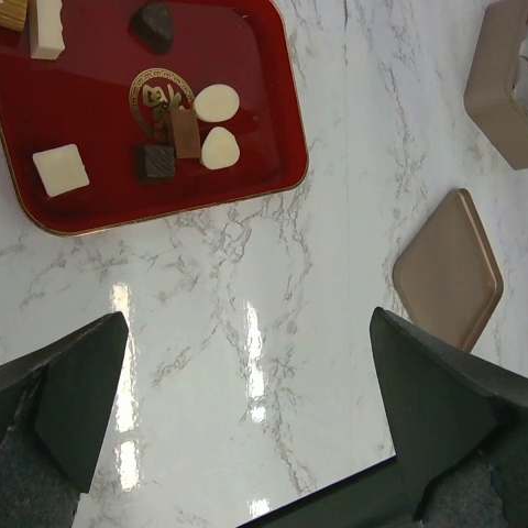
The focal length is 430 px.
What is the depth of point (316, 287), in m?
0.422
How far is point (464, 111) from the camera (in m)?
0.573
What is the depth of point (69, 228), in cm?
27.7
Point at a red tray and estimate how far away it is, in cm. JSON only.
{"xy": [84, 98], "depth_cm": 29.3}
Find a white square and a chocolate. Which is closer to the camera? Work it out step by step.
White square: pixel (59, 165), depth ≈ 26.8 cm
Chocolate: pixel (154, 160), depth ≈ 30.6 cm
Comparison: 26.8 < 30.6
Answer: white square
